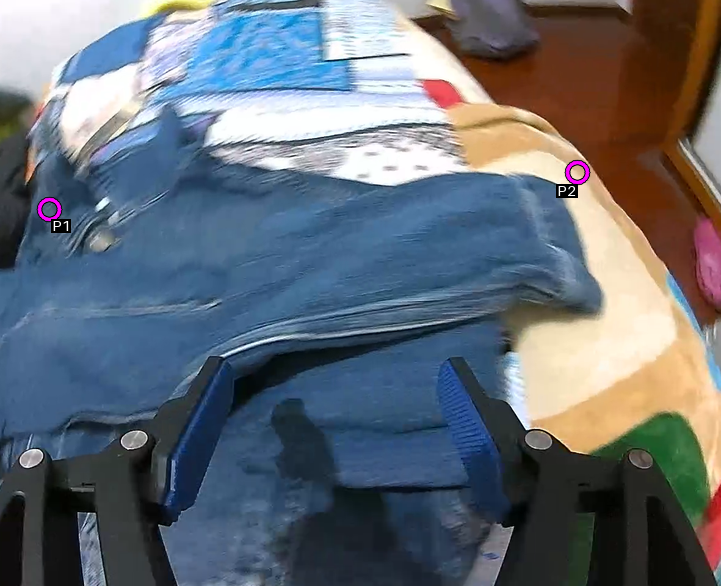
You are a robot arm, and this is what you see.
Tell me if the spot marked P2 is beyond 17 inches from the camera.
no
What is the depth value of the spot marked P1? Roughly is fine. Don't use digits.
ten inches
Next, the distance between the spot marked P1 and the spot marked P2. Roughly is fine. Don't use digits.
eighteen inches
